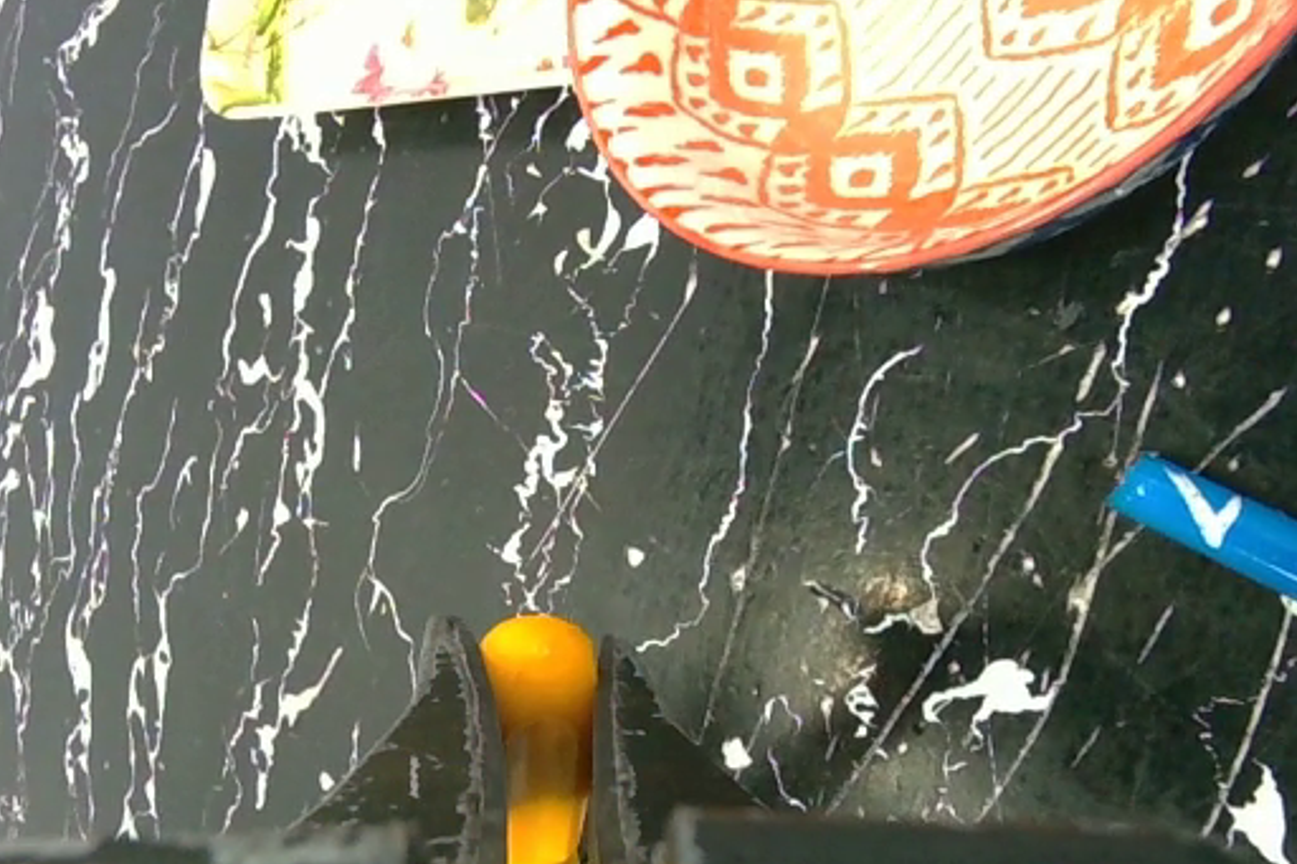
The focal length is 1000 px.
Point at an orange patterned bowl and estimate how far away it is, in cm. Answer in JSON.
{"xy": [829, 92], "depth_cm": 18.4}
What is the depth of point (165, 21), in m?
0.369
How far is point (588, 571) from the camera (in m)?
0.232
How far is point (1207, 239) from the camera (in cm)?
15.8
